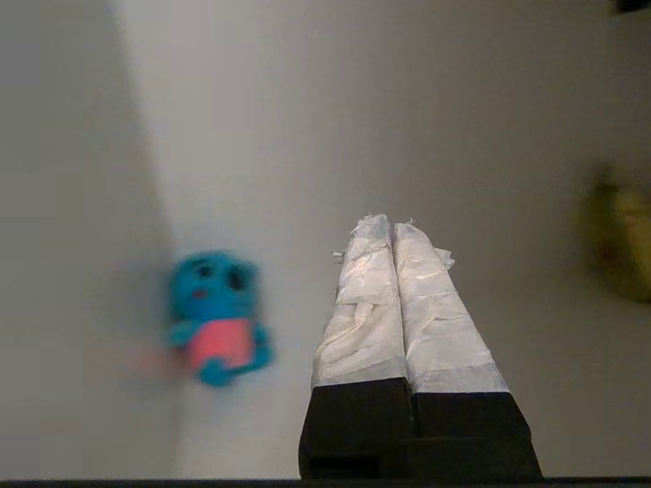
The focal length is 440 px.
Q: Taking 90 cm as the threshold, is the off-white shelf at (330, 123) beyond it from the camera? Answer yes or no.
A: no
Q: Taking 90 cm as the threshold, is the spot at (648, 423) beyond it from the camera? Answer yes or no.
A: no
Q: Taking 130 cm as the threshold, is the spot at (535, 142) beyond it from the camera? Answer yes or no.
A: no
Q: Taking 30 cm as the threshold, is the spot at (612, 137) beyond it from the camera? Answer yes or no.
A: yes
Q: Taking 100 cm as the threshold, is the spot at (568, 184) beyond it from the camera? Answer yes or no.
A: no
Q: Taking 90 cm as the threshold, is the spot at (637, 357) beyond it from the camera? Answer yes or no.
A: no
